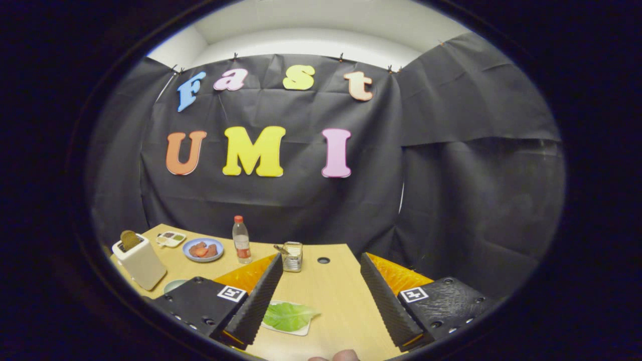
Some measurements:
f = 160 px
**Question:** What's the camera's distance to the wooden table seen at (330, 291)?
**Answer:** 413 millimetres

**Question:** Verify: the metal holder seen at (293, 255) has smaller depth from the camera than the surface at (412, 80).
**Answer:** yep

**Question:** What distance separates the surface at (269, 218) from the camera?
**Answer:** 870 millimetres

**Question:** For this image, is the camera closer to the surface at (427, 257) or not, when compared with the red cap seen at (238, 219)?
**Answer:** nope

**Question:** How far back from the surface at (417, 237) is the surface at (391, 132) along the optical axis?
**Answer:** 162 millimetres

